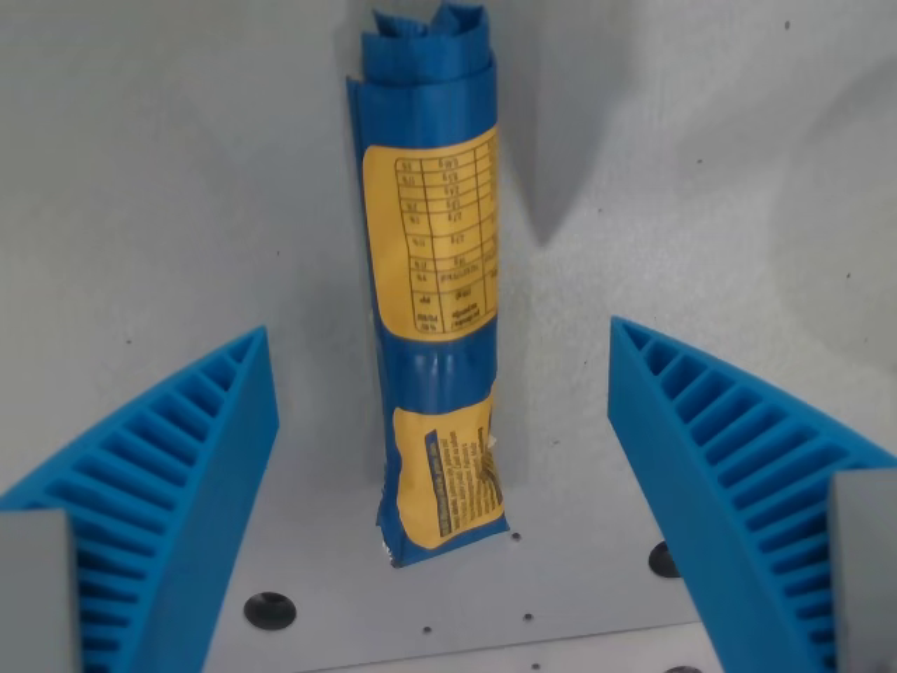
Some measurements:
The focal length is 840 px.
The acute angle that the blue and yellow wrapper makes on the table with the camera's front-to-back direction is 1°.
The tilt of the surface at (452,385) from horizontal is 11°.
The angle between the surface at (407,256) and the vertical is 68°.
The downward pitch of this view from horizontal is 62°.
